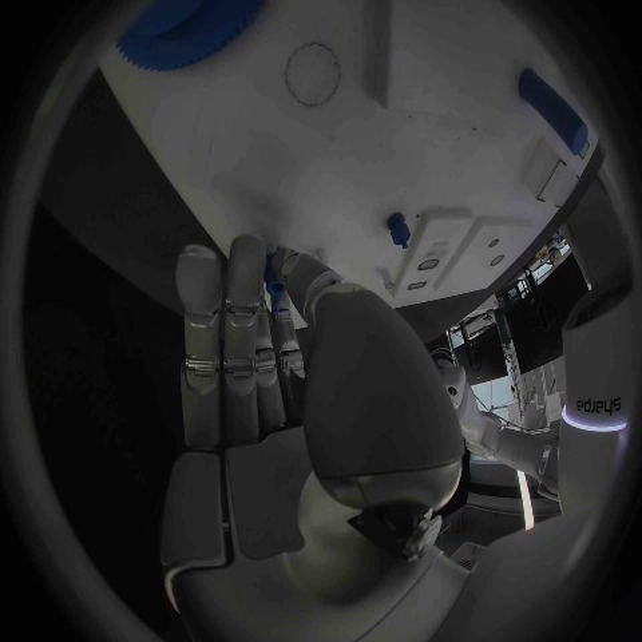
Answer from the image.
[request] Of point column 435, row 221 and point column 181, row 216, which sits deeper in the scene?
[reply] point column 435, row 221
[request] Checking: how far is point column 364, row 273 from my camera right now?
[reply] 0.180 metres
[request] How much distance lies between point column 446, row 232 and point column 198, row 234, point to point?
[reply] 0.200 metres
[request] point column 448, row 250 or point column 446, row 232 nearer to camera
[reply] point column 446, row 232
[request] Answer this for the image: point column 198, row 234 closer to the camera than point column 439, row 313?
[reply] yes
